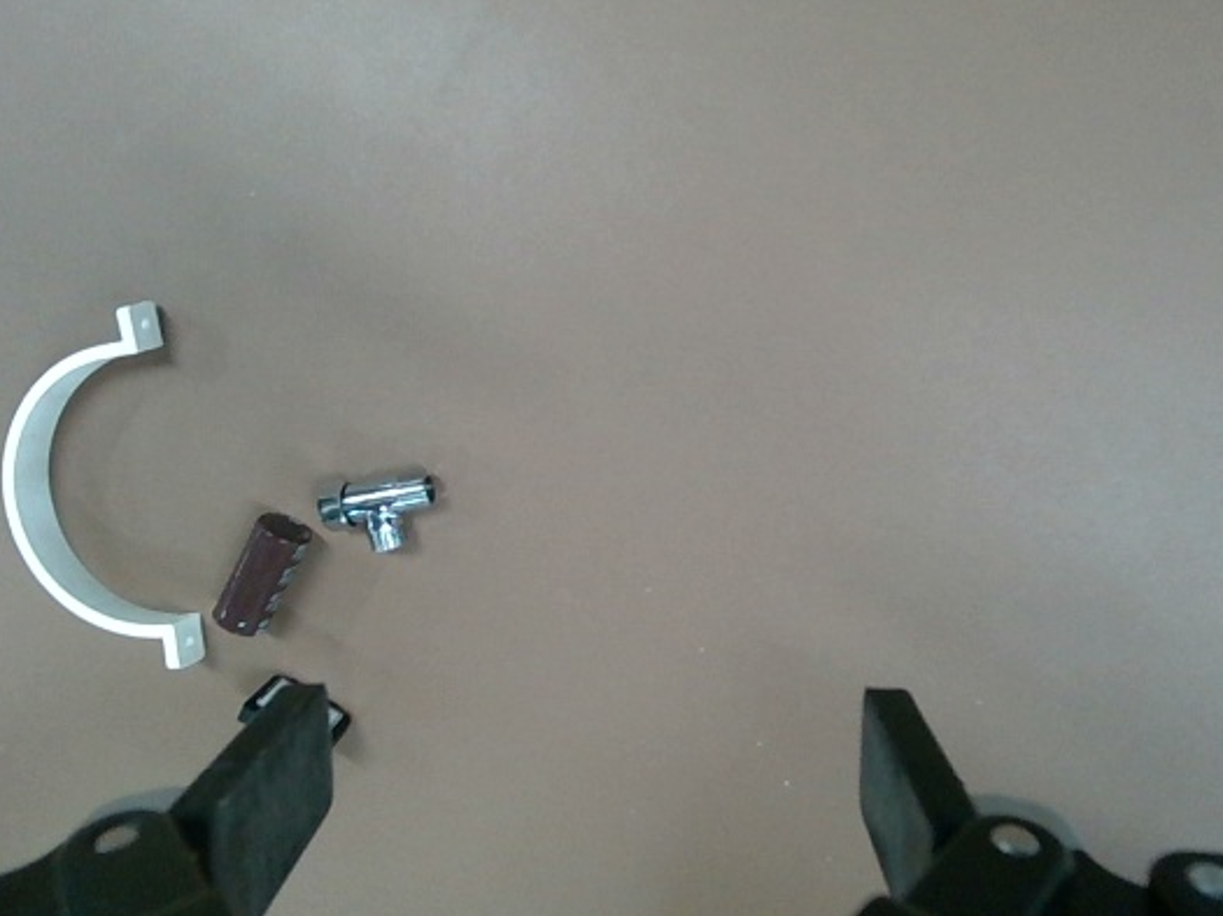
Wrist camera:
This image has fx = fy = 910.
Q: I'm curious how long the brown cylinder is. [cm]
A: 6.6 cm
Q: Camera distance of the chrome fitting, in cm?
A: 47.0 cm
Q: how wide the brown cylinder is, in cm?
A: 3.0 cm
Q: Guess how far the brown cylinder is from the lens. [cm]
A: 47.3 cm
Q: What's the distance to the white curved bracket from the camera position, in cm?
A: 50.6 cm
